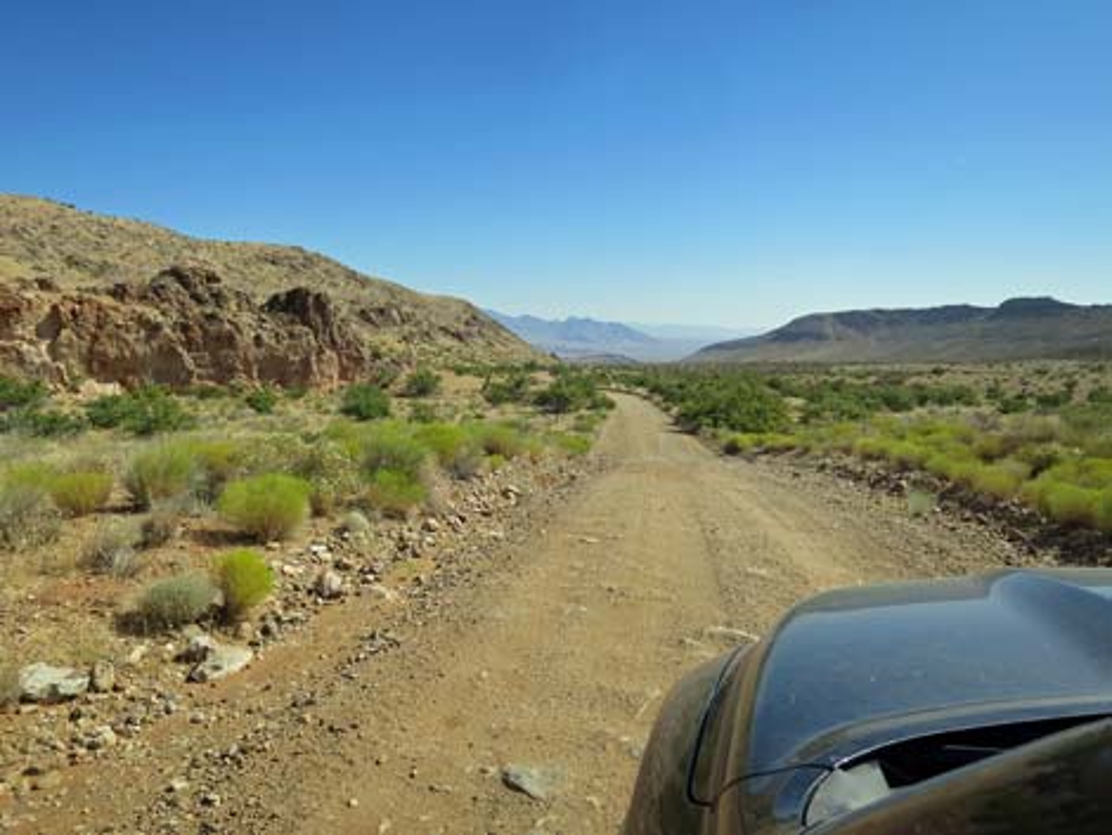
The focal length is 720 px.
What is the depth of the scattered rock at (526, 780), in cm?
413.7
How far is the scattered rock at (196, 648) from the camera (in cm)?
574.6
